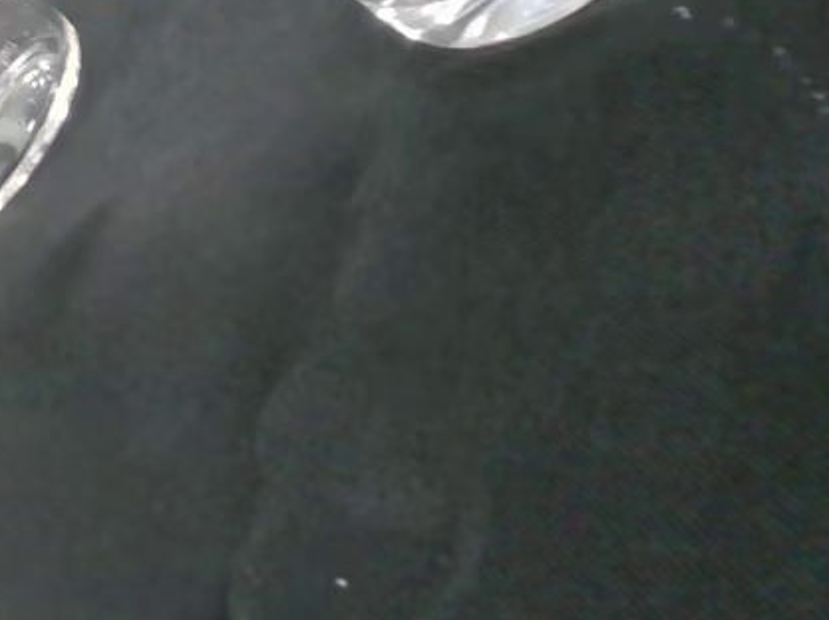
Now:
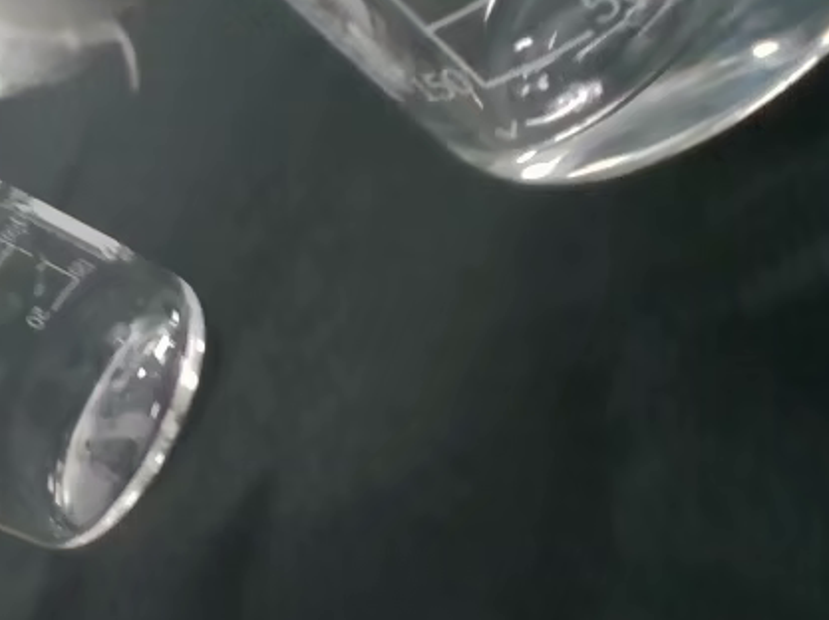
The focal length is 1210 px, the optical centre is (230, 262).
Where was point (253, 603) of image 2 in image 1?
[80, 309]
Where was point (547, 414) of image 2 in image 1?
[324, 194]
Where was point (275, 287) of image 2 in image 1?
[145, 40]
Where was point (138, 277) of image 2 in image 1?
[24, 11]
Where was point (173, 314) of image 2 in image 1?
[53, 49]
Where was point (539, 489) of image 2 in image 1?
[304, 252]
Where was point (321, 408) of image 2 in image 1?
[161, 158]
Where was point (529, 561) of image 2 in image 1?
[284, 305]
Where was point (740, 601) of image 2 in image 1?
[411, 352]
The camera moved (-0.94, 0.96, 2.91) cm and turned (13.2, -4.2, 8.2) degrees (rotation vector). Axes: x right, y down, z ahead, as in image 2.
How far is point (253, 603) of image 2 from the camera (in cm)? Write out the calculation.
Same point in image 1: (80, 309)
Lens distortion: small
With the camera's turn undone = (80, 309) rotated by (-13.2, 4.2, -8.2) degrees = (194, 609)
Shift in x = 194 - 253 = -59 px
Pixels from centre = 194 - 230 = -36 px
Depth = (focal length * move right - pixels from centre * move ahead) / shift = (1210 * (-0.94) - (-36) * 2.91) / (-59) = (-1137.4 - (-104.76)) / (-59) = -1032.64 / (-59) = 17.5 cm
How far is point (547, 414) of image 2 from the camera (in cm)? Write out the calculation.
Same point in image 1: (324, 194)
Lens distortion: small
With the camera's turn undone = (324, 194) rotated by (-13.2, 4.2, -8.2) degrees = (425, 455)
Shift in x = 425 - 547 = -122 px
Pixels from centre = 425 - 230 = 195 px
Depth = (focal length * move right - pixels from centre * move ahead) / shift = (1210 * (-0.94) - 195 * 2.91) / (-122) = (-1137.4 - 567.45) / (-122) = -1704.85 / (-122) = 14.0 cm
